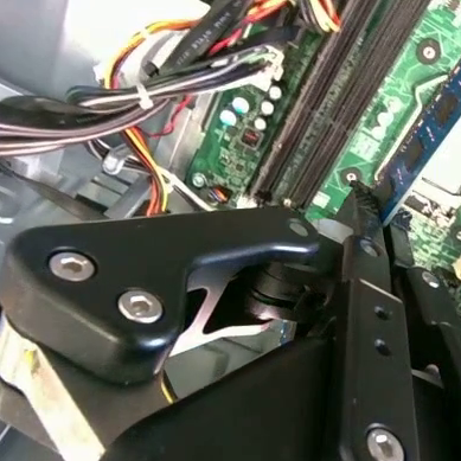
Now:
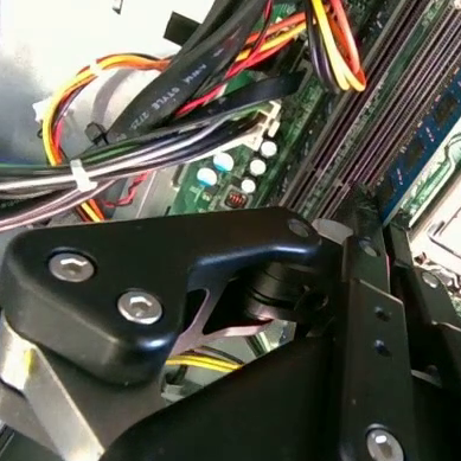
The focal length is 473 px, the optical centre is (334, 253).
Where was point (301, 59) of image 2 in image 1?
[297, 18]
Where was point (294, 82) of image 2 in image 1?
[292, 32]
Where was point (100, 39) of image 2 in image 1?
[145, 15]
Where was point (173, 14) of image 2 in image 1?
out of view
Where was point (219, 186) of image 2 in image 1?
[237, 128]
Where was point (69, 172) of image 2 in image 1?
[135, 91]
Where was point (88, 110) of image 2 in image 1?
[135, 72]
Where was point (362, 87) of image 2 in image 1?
[336, 26]
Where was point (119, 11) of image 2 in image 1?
out of view
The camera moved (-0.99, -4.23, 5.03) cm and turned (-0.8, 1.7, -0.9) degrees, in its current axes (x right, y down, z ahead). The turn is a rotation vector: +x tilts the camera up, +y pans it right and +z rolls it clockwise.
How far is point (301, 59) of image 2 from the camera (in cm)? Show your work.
Match in image 1: (297, 18)
Lens distortion: small
With the camera's turn undone = (297, 18) rotated by (0.8, -1.7, 0.9) degrees = (286, 8)
Disparity in y = 8 - 59 = -51 px
Pixels from centre = 8 - 253 = -245 px
Depth = (focal length * move down - pixels from centre * move ahead) / disparity = (473 * (-4.23) - (-245) * 5.03) / (-51) = (-2000.79 - (-1232.35)) / (-51) = -768.44 / (-51) = 15.1 cm
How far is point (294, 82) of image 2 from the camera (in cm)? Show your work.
Match in image 1: (292, 32)
Lens distortion: small
With the camera's turn undone = (292, 32) rotated by (0.8, -1.7, 0.9) degrees = (281, 22)
Disparity in y = 22 - 82 = -60 px
Pixels from centre = 22 - 253 = -231 px
Depth = (focal length * move down - pixels from centre * move ahead) / disparity = (473 * (-4.23) - (-231) * 5.03) / (-60) = (-2000.79 - (-1161.93)) / (-60) = -838.86 / (-60) = 14.0 cm
